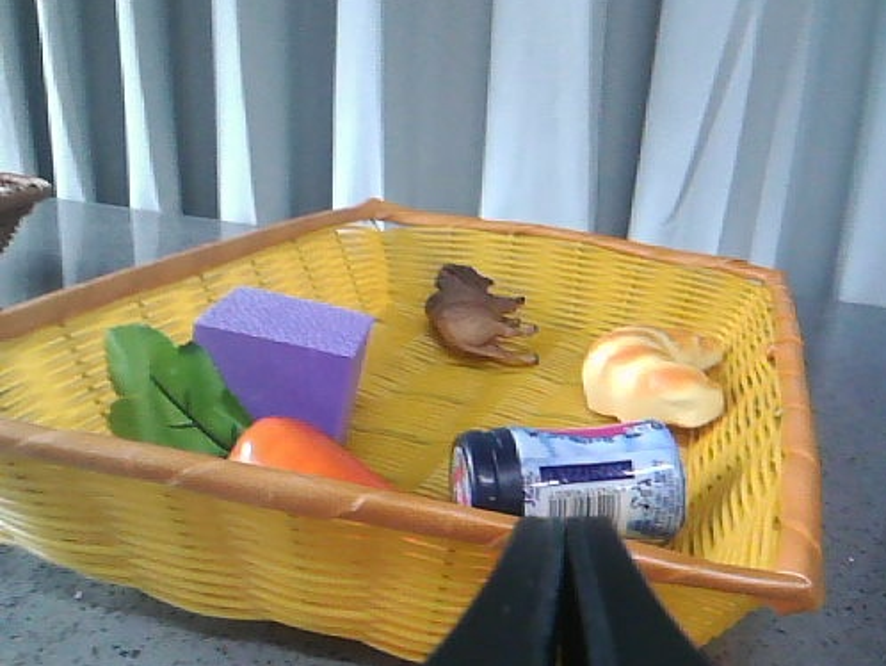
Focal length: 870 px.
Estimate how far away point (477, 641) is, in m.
0.081
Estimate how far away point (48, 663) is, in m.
0.270
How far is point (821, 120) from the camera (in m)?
0.721
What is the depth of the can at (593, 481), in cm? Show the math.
Actual size ≈ 8.6 cm
Opposite edges: (451, 481), (685, 481)
Size in the image = 685 - 451 = 234 px
Distance from the camera = focal length * actual size / size in the image = 870 * 8.6 / 234 = 32.0 cm
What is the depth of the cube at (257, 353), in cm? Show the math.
Actual size ≈ 6.2 cm
Opposite edges: (193, 337), (357, 378)
Size in the image = sqrt((357 - 193)^2 + (378 - 337)^2) = 169 px
Distance from the camera = focal length * actual size / size in the image = 870 * 6.2 / 169 = 31.9 cm
